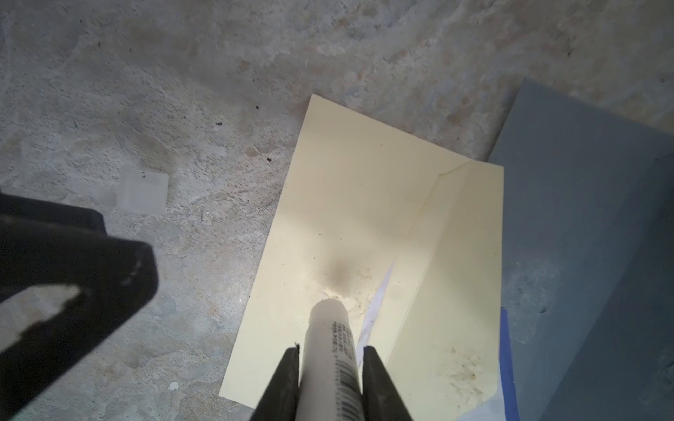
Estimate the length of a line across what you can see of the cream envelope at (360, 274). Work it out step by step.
True span ≈ 14.6 cm
Opposite edges: (265, 245), (498, 317)
Span in the image = √((498 − 265)² + (317 − 245)²) = 244 px
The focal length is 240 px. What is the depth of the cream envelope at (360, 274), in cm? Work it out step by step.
Depth = focal length × true span / span in the image = 240 × 14.6 / 244 = 14.4 cm
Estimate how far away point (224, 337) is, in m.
0.182
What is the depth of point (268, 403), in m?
0.065
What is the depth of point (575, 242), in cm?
15.4
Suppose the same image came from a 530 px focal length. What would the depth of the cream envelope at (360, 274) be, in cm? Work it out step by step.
Depth = focal length × true span / span in the image = 530 × 14.6 / 244 = 31.7 cm
